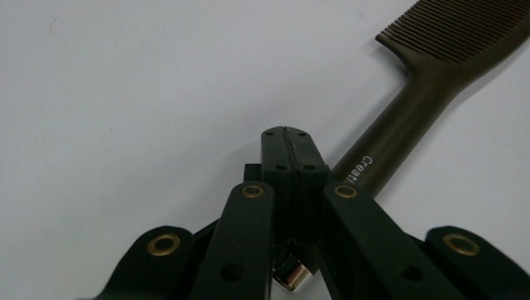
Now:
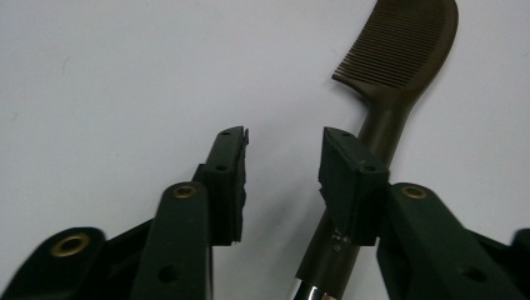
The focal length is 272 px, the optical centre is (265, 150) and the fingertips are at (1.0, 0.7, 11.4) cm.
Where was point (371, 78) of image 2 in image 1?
[423, 47]
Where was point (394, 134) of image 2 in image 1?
[430, 113]
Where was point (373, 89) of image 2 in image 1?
[419, 60]
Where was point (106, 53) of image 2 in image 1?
[100, 13]
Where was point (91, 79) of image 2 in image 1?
[83, 43]
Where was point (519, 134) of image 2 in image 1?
out of view
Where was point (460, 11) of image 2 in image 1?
out of view
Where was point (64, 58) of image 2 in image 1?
[52, 18]
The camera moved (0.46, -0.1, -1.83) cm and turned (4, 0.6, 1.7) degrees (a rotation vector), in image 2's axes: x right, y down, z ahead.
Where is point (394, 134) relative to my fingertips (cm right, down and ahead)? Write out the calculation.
Match in image 1: (430, 113)
Lens distortion: small
With the camera's turn undone = (430, 113) rotated by (-4, -0.6, -1.7) degrees = (424, 128)
Shift in x = 424 − 394 = 30 px
Pixels from centre = 424 − 265 = 159 px
Depth = (focal length × move right − pixels from centre × move ahead) ÷ shift = (272 × 0.46 − 159 × (-1.83)) ÷ 30 = (125.12 − (-290.97)) ÷ 30 = 416.09 ÷ 30 = 13.9 cm
Right of the camera = (x − centre x) × depth ÷ focal length = (394 − 265) × 13.9 ÷ 272 = 6.6 cm
Down from the camera = (y − centre y) × depth ÷ focal length = (134 − 150) × 13.9 ÷ 272 = -0.8 cm
From the fingertips = (right, down, depth) − fingertips = (6.6, -0.8, 13.9) − (1.0, 0.7, 11.4) = (5.6, -1.5, 2.5) cm
Is that point where the fingertips would close? no
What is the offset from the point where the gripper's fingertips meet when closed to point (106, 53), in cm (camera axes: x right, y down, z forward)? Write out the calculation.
Match in image 1: (100, 13)
Lens distortion: small
With the camera's turn undone = (100, 13) rotated by (-4, -0.6, -1.7) degrees = (98, 40)
Shift in y = 40 − 53 = -13 px
Pixels from centre = 40 − 150 = -110 px
Depth = (focal length × move down − pixels from centre × move ahead) ÷ shift = (272 × (-0.1) − (-110) × (-1.83)) ÷ (-13) = (-27.2 − 201.3) ÷ (-13) = -228.5 ÷ (-13) = 17.6 cm
Right of the camera = (x − centre x) × depth ÷ focal length = (106 − 265) × 17.6 ÷ 272 = -10.3 cm
Down from the camera = (y − centre y) × depth ÷ focal length = (53 − 150) × 17.6 ÷ 272 = -6.3 cm
From the fingertips = (right, down, depth) − fingertips = (-10.3, -6.3, 17.6) − (1.0, 0.7, 11.4) = (-11.3, -7.0, 6.2) cm
Is that point where the fingertips would close? no
